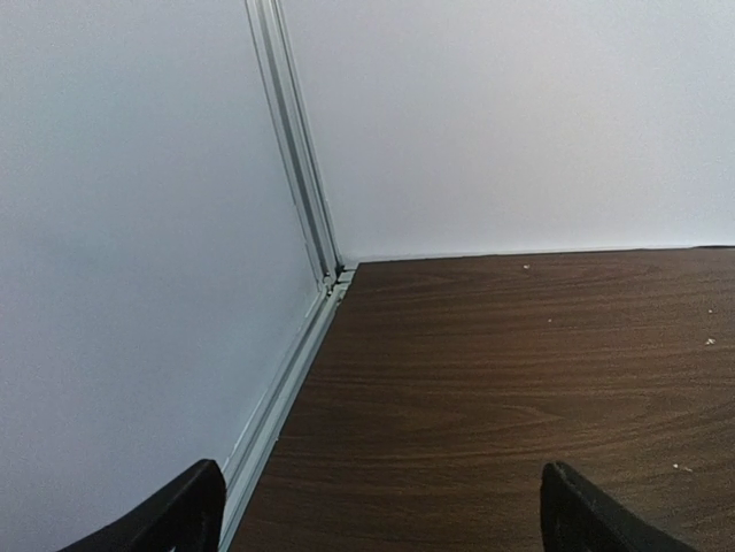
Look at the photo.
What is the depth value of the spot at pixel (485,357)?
The depth is 30.7 centimeters.

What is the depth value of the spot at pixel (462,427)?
The depth is 25.0 centimeters.

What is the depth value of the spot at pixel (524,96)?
The depth is 37.7 centimeters.

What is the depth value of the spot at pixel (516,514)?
The depth is 18.6 centimeters.

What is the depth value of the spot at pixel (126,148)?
The depth is 21.3 centimeters.

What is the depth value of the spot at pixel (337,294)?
The depth is 44.6 centimeters.

